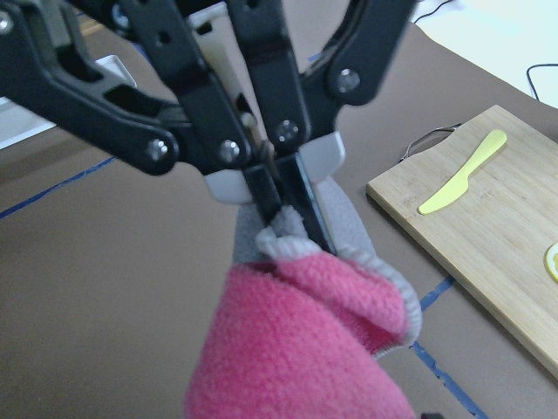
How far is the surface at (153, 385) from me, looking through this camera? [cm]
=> 39
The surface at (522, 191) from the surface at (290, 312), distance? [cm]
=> 45
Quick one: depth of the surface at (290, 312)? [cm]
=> 13
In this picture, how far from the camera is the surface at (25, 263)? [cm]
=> 47
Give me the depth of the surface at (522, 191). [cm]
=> 47
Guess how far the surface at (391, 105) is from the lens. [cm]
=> 59
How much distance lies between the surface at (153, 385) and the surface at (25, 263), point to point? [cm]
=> 22
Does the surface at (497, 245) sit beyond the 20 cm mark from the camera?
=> Yes
